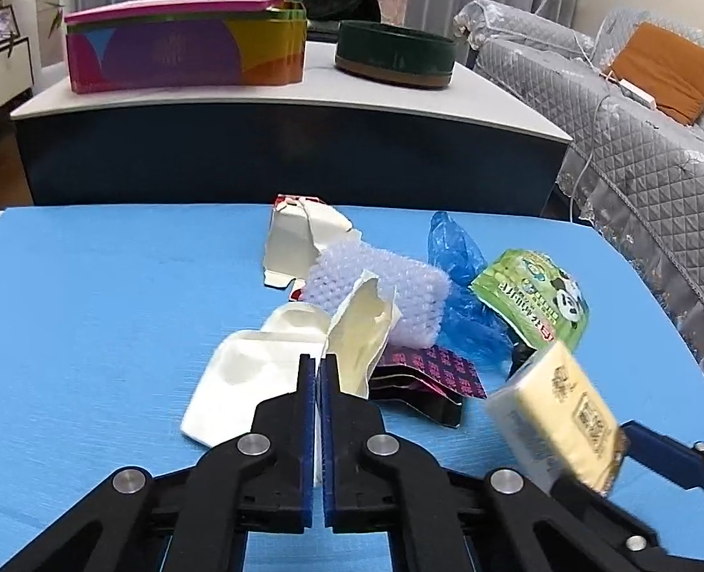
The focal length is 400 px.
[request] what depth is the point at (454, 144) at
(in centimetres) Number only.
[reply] 35.6
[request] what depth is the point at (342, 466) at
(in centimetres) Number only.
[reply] 7.7
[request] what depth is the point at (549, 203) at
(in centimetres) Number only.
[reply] 112.3
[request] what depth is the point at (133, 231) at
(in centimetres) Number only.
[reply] 30.3
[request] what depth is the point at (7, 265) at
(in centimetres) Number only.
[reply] 24.0
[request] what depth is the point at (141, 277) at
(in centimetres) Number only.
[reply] 26.7
